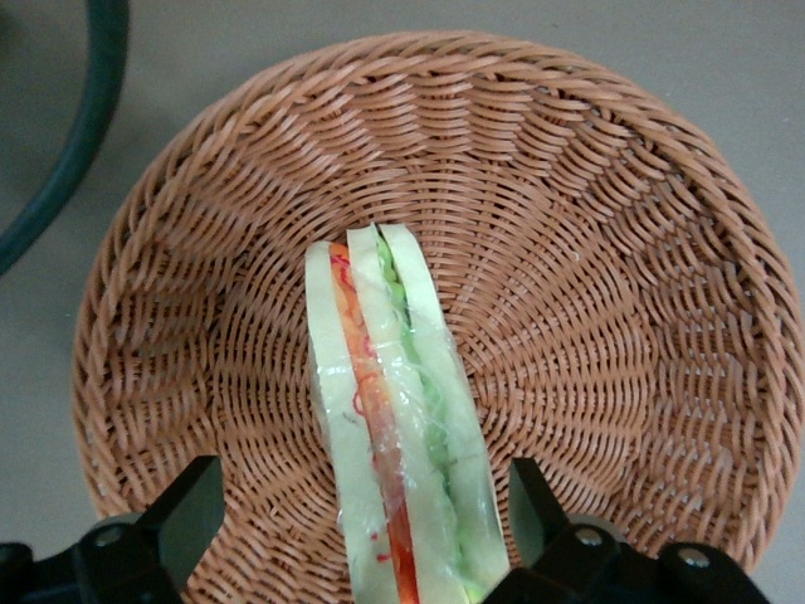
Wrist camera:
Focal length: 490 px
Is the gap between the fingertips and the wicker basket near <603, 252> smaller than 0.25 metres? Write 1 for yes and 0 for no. 1
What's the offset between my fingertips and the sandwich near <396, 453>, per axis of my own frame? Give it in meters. Along the gripper's own axes, the sandwich near <396, 453> is offset from the fingertips by 0.009 metres right, 0.009 metres up and 0.011 metres back.
